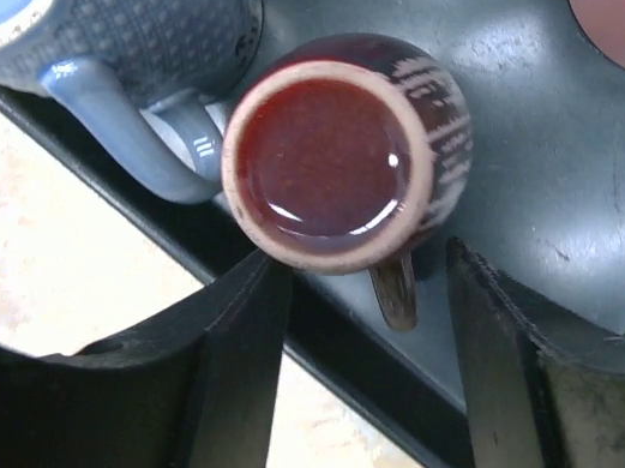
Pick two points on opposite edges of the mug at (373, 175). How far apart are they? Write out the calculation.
True size ≈ 4.9 cm
Endpoints: (229, 124), (455, 205)
Apparent size = √((455 − 229)² + (205 − 124)²) = 240 px
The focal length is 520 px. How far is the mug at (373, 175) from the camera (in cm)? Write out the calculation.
Distance = focal length × true size ÷ apparent size = 520 × 4.9 ÷ 240 = 10.6 cm
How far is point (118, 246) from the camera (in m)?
0.203
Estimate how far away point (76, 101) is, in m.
0.119
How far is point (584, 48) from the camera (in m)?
0.172
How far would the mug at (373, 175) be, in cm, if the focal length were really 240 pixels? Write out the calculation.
Distance = focal length × true size ÷ apparent size = 240 × 4.9 ÷ 240 = 4.9 cm
